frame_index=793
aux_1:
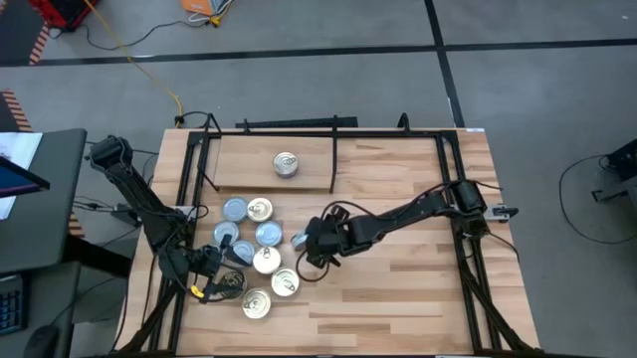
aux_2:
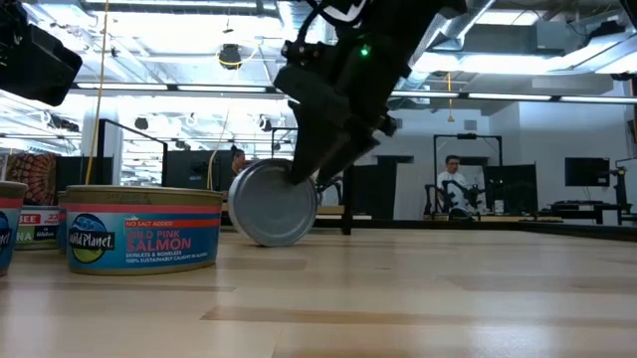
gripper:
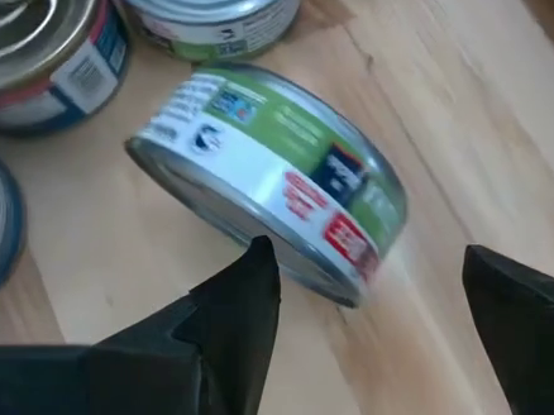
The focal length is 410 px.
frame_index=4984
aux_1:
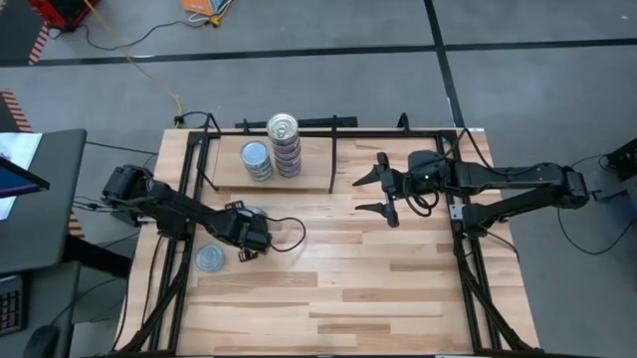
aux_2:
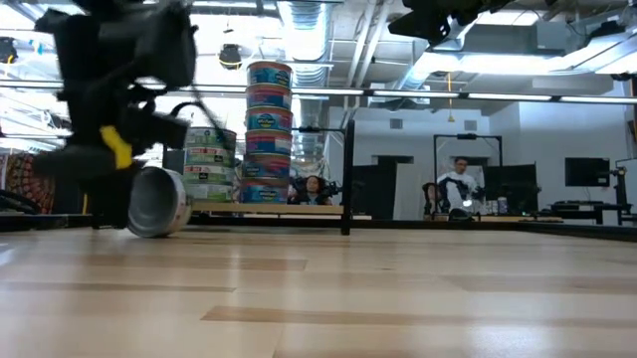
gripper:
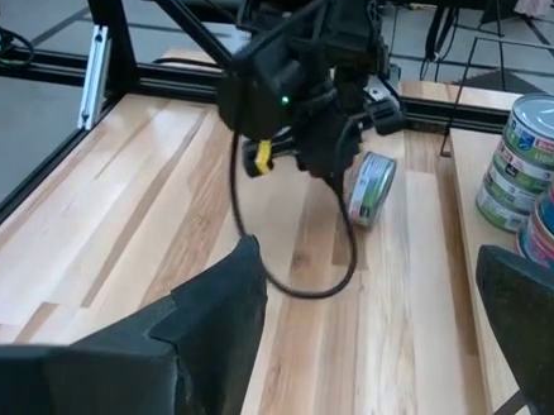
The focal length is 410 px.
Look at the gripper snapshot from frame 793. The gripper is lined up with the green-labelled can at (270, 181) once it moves 26 mm left and 25 mm up.
